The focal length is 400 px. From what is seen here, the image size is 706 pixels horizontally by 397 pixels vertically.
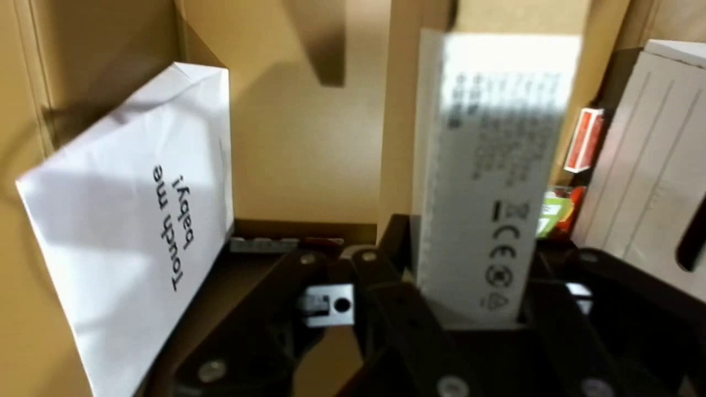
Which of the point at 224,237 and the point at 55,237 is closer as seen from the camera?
the point at 55,237

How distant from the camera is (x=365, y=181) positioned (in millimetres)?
550

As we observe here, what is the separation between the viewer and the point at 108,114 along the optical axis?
30.0 centimetres

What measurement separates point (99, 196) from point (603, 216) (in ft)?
2.010

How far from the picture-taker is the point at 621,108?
1.805 ft

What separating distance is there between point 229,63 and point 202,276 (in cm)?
25.1

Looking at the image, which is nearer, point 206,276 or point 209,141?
point 209,141

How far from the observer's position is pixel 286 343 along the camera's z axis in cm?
11.2

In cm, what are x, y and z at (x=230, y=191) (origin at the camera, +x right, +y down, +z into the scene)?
(-16.7, -1.1, 54.0)

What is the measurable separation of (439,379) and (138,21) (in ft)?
1.312

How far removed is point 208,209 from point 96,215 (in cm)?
19.9

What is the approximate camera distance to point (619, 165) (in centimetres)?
55.2

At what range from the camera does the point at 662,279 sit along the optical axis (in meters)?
0.474

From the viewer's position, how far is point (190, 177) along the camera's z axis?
1.352 ft

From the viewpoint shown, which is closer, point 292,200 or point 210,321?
point 210,321

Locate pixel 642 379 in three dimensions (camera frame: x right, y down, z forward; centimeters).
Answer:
(5.8, 3.7, 8.2)

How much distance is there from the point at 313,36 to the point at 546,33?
434 mm

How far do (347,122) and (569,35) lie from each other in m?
0.446

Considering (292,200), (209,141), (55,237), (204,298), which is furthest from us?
(292,200)

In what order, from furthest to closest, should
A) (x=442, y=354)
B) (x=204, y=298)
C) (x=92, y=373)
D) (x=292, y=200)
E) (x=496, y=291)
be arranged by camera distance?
(x=292, y=200)
(x=204, y=298)
(x=92, y=373)
(x=496, y=291)
(x=442, y=354)

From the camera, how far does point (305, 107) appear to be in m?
0.501

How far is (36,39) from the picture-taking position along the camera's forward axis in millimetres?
240

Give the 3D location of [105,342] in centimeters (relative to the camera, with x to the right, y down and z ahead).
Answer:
(-18.2, 10.5, 29.6)
